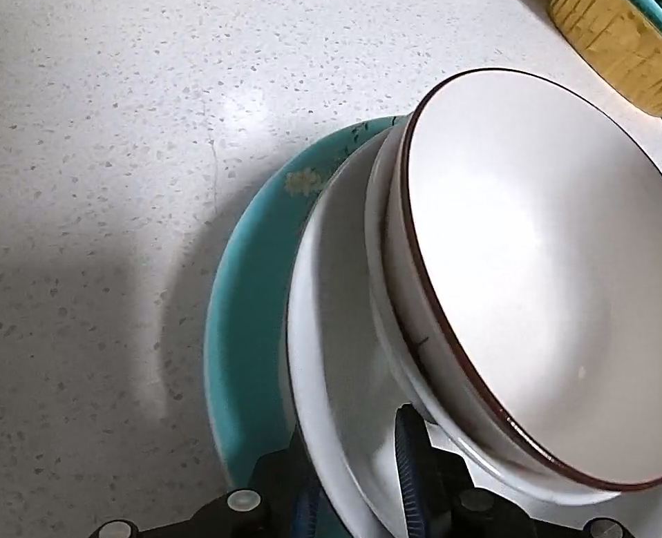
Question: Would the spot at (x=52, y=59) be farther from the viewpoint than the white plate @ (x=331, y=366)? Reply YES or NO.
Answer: YES.

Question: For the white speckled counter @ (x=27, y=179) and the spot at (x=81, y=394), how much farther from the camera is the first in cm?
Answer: Approximately 3.3 cm.

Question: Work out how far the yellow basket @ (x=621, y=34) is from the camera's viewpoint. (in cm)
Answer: Approximately 37.1 cm.

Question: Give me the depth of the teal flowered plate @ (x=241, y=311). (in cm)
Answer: Approximately 14.2 cm.

